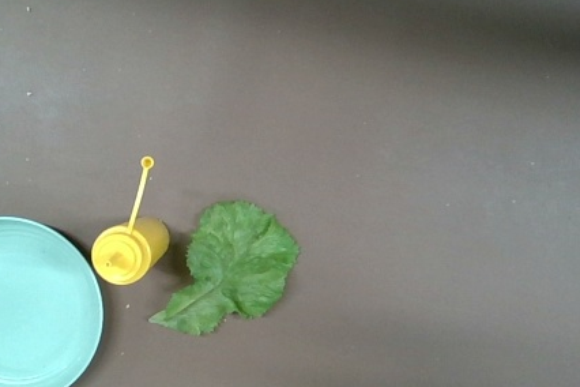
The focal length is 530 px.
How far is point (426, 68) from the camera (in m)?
0.56
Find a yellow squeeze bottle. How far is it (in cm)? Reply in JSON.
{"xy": [127, 251], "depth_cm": 40.9}
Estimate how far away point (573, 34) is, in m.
0.56
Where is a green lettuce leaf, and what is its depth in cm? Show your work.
Pixel: (233, 266)
Edge pixels: (202, 335), (263, 210)
Apparent size = sqrt((263 - 202)**2 + (335 - 210)**2) = 139 px
Physical size ~ 14.6 cm
Distance from the camera = focal length * physical size / apparent size = 530 * 14.6 / 139 = 55.7 cm
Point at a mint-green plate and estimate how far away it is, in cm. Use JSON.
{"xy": [6, 311], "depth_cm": 55.4}
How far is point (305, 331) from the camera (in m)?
0.56
